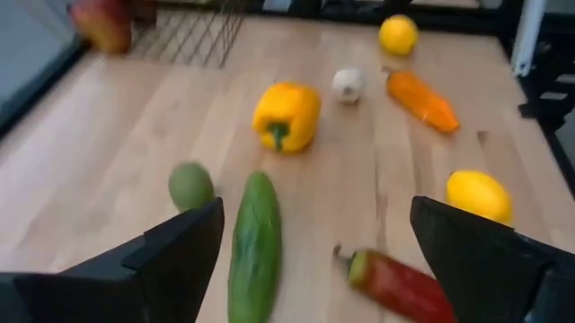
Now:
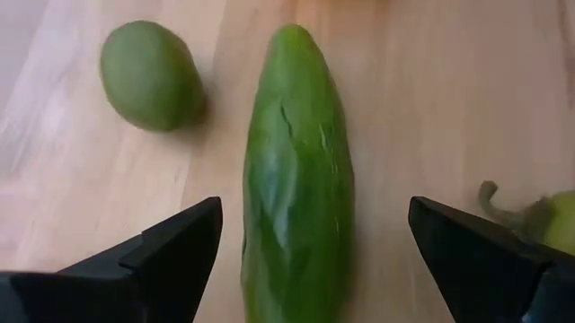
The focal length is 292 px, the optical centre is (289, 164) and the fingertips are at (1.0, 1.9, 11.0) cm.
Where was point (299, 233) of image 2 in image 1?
[256, 257]
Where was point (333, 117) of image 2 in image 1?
[274, 214]
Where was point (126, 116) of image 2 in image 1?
[178, 205]
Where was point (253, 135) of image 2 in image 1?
[239, 218]
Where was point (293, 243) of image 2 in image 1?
[253, 261]
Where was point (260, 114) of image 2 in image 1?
[243, 209]
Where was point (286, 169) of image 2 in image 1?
[252, 233]
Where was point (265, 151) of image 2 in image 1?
[244, 225]
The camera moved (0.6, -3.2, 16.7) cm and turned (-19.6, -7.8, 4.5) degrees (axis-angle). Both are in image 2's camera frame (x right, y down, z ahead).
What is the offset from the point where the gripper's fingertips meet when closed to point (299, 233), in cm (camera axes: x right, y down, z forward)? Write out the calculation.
In image 1: (256, 257)
Lens distortion: small
Without the rotation = (256, 257) rotated by (19.6, 7.8, -4.5) degrees = (300, 155)
Shift in y = 155 - 233 = -78 px
Pixels from centre = 155 - 164 = -9 px
Depth = (focal length × move down - pixels from centre × move ahead) / shift = (292 × (-3.2) - (-9) × 16.7) / (-78) = (-934.4 - (-150.3)) / (-78) = -784.1 / (-78) = 10.1 cm
Right of the camera = (x - centre x) × depth / focal length = (299 - 289) × 10.1 / 292 = 0.3 cm
Down from the camera = (y - centre y) × depth / focal length = (233 - 164) × 10.1 / 292 = 2.4 cm
From the fingertips = (right, down, depth) - fingertips = (0.3, 2.4, 10.1) - (1.0, 1.9, 11.0) = (-0.7, 0.5, -0.9) cm
Between the fingers? yes
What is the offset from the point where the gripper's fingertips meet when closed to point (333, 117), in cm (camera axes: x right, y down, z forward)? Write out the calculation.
In image 1: (274, 214)
Lens distortion: small
Without the rotation = (274, 214) rotated by (19.6, 7.8, -4.5) degrees = (314, 113)
Shift in x = 314 - 333 = -19 px
Pixels from centre = 314 - 289 = 25 px
Depth = (focal length × move right - pixels from centre × move ahead) / shift = (292 × 0.6 - 25 × 16.7) / (-19) = (175.2 - 417.5) / (-19) = -242.3 / (-19) = 12.8 cm
Right of the camera = (x - centre x) × depth / focal length = (333 - 289) × 12.8 / 292 = 1.9 cm
Down from the camera = (y - centre y) × depth / focal length = (117 - 164) × 12.8 / 292 = -2.1 cm
From the fingertips = (right, down, depth) - fingertips = (1.9, -2.1, 12.8) - (1.0, 1.9, 11.0) = (0.9, -4.0, 1.8) cm
Between the fingers? no
